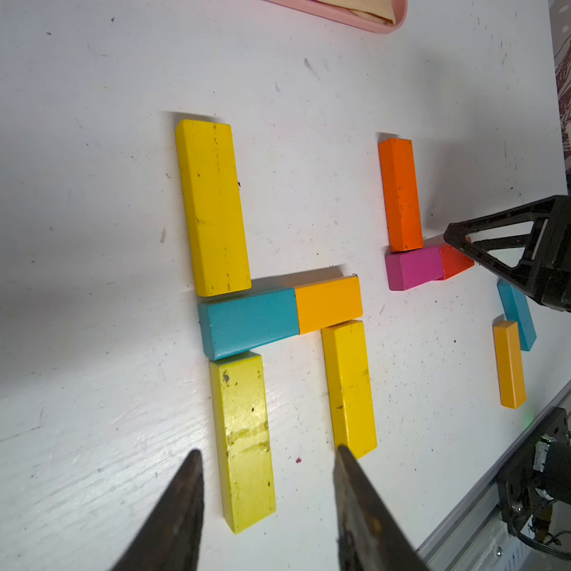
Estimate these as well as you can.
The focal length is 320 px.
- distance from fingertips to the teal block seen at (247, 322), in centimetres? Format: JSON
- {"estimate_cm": 9.5}
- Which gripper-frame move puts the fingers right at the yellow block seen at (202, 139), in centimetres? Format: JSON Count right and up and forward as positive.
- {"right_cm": -3.4, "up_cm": 7.3, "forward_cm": 12.7}
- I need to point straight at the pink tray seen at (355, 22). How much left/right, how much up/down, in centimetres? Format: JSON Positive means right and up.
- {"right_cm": 7.2, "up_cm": 14.4}
